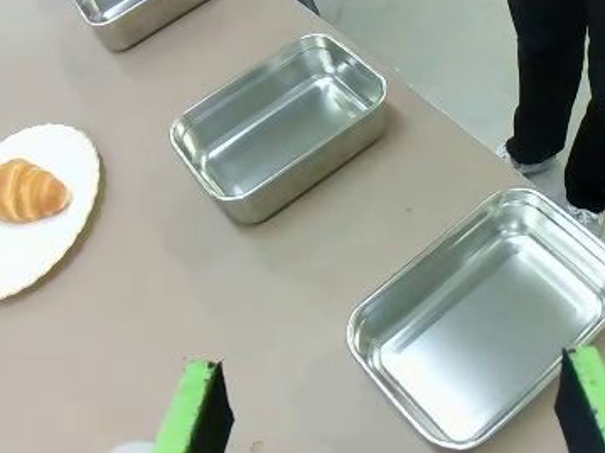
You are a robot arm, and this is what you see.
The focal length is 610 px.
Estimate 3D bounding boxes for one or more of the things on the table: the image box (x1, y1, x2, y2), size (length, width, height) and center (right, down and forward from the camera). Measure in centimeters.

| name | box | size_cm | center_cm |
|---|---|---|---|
| rectangular metal tray | [170, 34, 386, 224] | [18.8, 13.8, 5.3] | [-1.6, -9.1, 55.6] |

